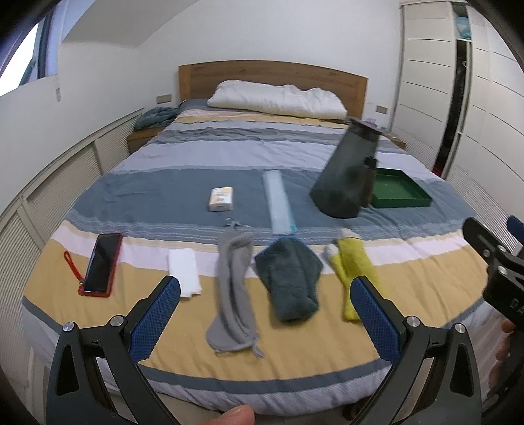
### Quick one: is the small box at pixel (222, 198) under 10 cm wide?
yes

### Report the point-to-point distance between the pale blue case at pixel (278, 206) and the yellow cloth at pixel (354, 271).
23.4 cm

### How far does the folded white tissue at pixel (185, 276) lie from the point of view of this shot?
32.4 cm

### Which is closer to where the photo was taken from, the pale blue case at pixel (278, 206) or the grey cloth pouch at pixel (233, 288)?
the grey cloth pouch

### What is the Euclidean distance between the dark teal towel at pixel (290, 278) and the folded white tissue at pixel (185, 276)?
17.8 cm

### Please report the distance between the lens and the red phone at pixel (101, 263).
31.8 cm

